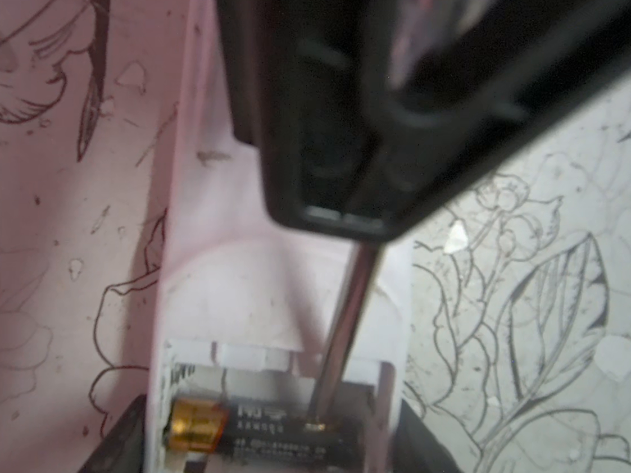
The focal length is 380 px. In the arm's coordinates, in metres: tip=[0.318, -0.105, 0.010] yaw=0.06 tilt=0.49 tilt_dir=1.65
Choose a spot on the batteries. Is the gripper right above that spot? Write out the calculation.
Batteries: at (258, 432)
Going straight down, the gripper lands at: (264, 423)
Offset right in the image ≈ -0.001 m
Offset up in the image ≈ 0.001 m
Image right, in the arm's axes = (cos(yaw), sin(yaw)) = (cos(0.06), sin(0.06)) = (0.998, 0.060)
Image up, in the arm's axes = (-sin(yaw), cos(yaw)) = (-0.060, 0.998)
Move = offset right * image right + offset up * image up = -0.001 * (0.998, 0.060) + 0.001 * (-0.060, 0.998) = (-0.001, 0.001) m
New position = tip + move = (0.318, -0.105) + (-0.001, 0.001) = (0.317, -0.104) m
Distance to move = sqrt((-0.001)^2 + 0.001^2) = 0.001 m
Lined up (within 0.02 m)? 0.001 < 0.02, so yes
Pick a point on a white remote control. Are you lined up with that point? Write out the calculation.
White remote control: at (274, 285)
Going straight down, the gripper lands at: (264, 423)
Offset right in the image ≈ 0.002 m
Offset up in the image ≈ 0.035 m
Image right, in the arm's axes = (cos(yaw), sin(yaw)) = (cos(0.06), sin(0.06)) = (0.998, 0.060)
Image up, in the arm's axes = (-sin(yaw), cos(yaw)) = (-0.060, 0.998)
Move = offset right * image right + offset up * image up = 0.002 * (0.998, 0.060) + 0.035 * (-0.060, 0.998) = (0.000, 0.035) m
New position = tip + move = (0.318, -0.105) + (0.000, 0.035) = (0.318, -0.070) m
Distance to move = sqrt(0.000^2 + 0.035^2) = 0.035 m
Lined up (within 0.02 m)? 0.035 >= 0.02, so no
